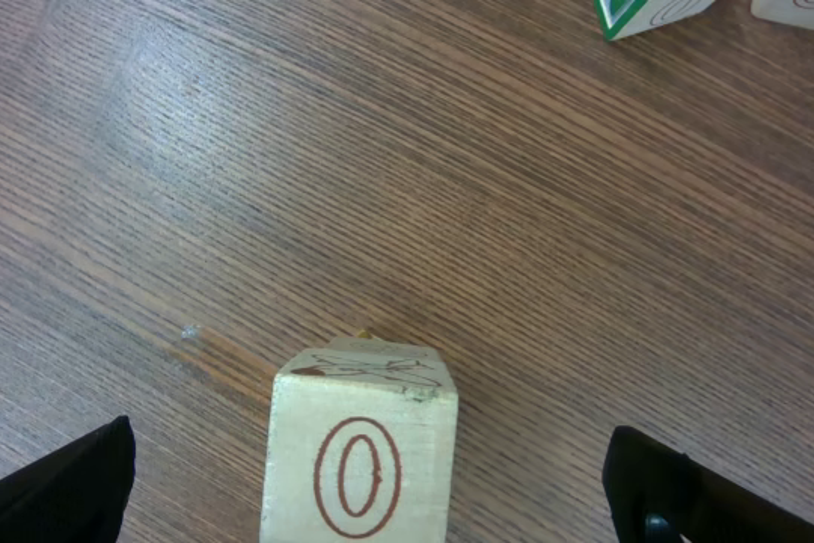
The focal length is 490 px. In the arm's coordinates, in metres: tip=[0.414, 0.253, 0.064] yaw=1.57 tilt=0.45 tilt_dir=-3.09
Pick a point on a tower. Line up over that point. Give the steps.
Tower: at (362, 459)
Where the gripper would land: (368, 449)
Error right in the picture ≈ -0.001 m
Error up in the picture ≈ 0.003 m
Picture right, in the arm's axes = (cos(yaw), sin(yaw)) = (cos(1.57), sin(1.57)) = (0.001, 1.000)
Picture up, in the arm's axes = (-sin(yaw), cos(yaw)) = (-1.000, 0.001)
Move = error right × picture right + error up × picture up = -0.001 × (0.001, 1.000) + 0.003 × (-1.000, 0.001) = (-0.003, -0.001) m
Target = tip + move = (0.414, 0.253) + (-0.003, -0.001) = (0.411, 0.252) m
Length of the move = √((-0.003)² + (-0.001)²) = 0.003 m
Lined up already (within 0.02 m)? 0.003 < 0.02, so yes
